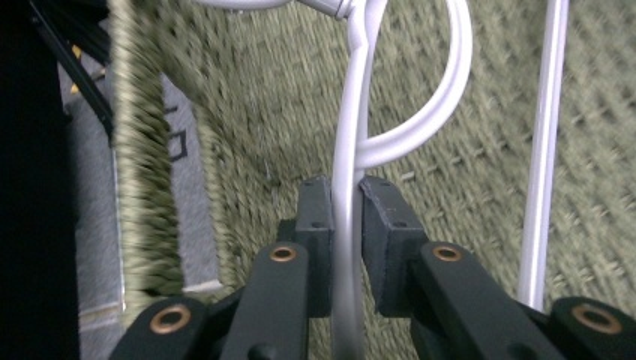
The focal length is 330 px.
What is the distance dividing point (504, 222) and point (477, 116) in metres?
0.06

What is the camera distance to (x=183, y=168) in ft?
3.04

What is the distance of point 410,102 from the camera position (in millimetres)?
188

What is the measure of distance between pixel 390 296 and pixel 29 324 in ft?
3.09

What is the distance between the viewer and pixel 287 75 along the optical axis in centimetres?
20.9

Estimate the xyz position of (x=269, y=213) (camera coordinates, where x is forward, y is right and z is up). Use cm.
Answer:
(18.5, -2.8, -1.9)

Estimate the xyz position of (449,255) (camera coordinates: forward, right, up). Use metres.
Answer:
(0.071, 0.029, -0.017)

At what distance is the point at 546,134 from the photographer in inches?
6.30

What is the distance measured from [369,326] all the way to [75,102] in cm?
125.4

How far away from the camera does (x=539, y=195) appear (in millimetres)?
153

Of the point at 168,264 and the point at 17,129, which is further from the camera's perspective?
the point at 17,129

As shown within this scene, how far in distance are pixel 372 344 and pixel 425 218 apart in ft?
0.22

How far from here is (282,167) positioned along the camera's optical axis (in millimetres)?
192

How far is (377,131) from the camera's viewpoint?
187 mm

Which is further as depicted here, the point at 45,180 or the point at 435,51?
the point at 45,180

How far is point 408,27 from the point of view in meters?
0.20

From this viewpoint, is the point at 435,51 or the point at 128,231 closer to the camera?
the point at 128,231
